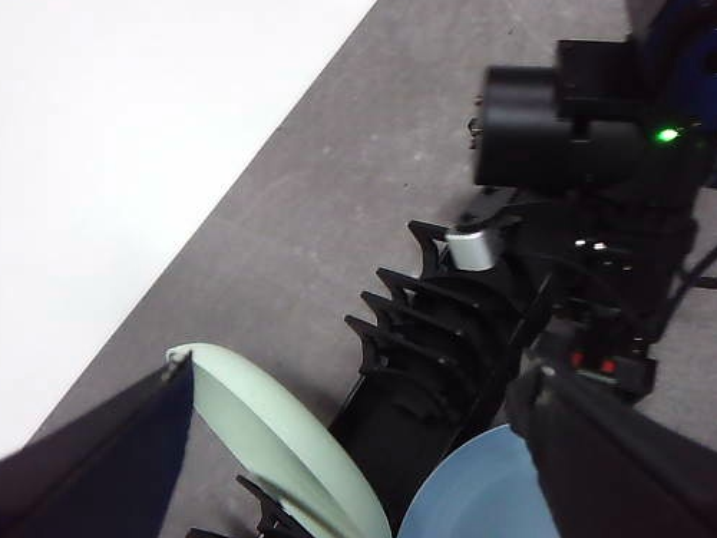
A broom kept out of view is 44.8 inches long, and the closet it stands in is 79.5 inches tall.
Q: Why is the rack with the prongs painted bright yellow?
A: The rack with the prongs is actually black, not yellow.
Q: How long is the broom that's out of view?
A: The broom is 44.8 inches long.
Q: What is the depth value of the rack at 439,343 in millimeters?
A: 457 mm
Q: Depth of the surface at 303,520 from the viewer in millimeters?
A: 492 mm
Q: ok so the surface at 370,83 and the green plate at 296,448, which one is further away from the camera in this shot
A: the surface at 370,83
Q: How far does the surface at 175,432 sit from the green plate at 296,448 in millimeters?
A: 234 mm
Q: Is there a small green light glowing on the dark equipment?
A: Yes, there is.
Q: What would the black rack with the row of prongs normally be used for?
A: Holding dishes upright to dry
